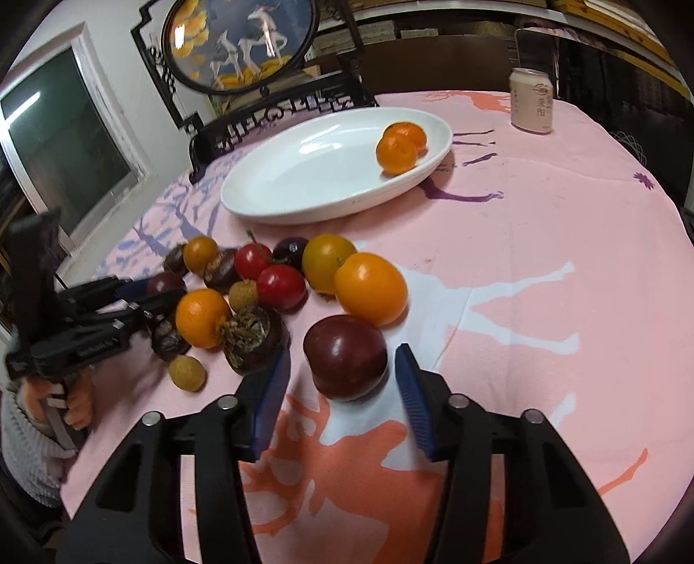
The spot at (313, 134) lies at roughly thirty-four centimetres from the camera.
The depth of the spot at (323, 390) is eleven centimetres.
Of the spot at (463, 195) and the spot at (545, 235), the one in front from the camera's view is the spot at (545, 235).
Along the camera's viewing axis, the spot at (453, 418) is seven centimetres out.
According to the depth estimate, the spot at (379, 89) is ninety-two centimetres from the camera.
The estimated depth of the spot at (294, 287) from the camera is sixteen centimetres.
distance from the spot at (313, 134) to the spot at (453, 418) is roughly thirty-eight centimetres
